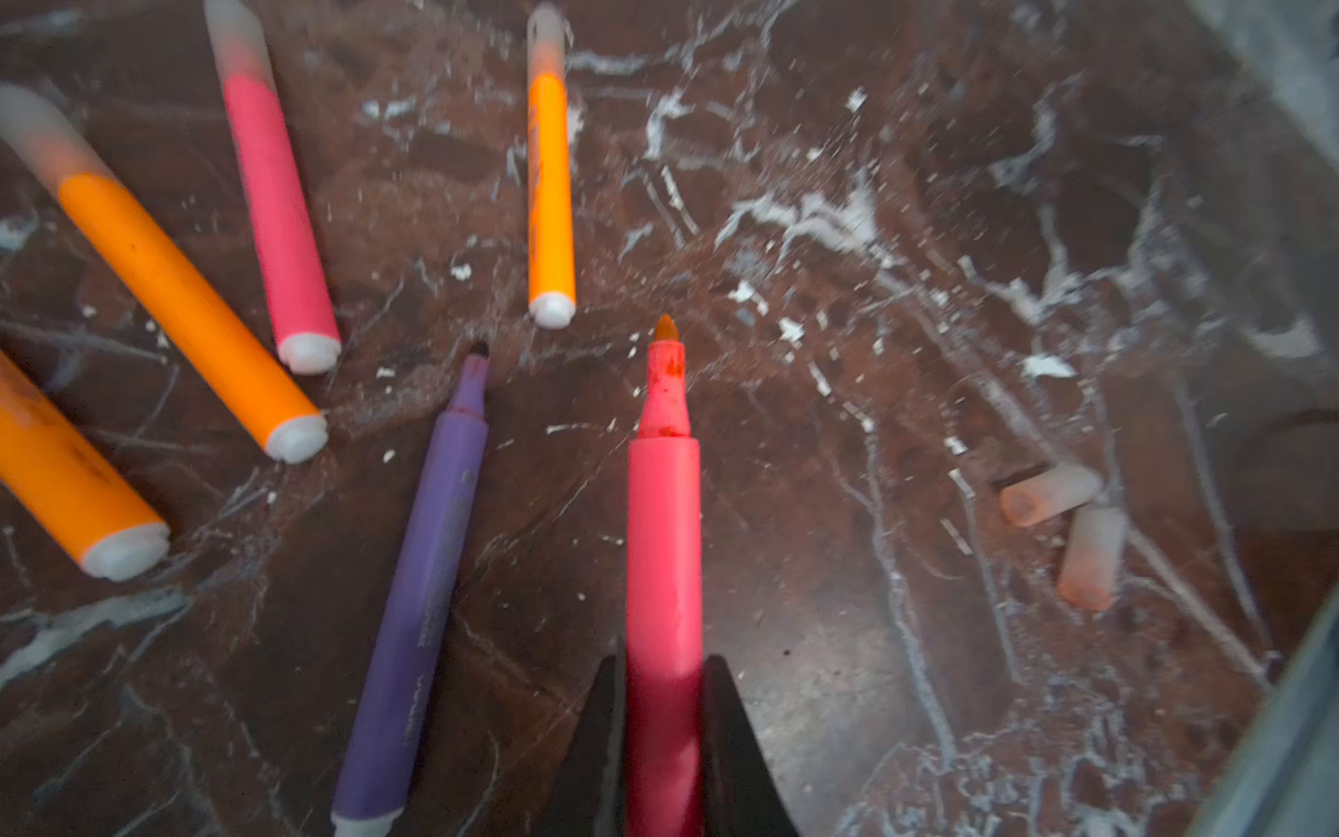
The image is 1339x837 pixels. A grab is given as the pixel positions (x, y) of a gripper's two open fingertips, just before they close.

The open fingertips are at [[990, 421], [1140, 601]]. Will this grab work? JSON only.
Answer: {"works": true}

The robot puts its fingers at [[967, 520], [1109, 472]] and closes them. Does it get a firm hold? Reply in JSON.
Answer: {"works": true}

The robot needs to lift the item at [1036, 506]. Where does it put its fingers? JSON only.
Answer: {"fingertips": [[1058, 453], [1082, 630]]}

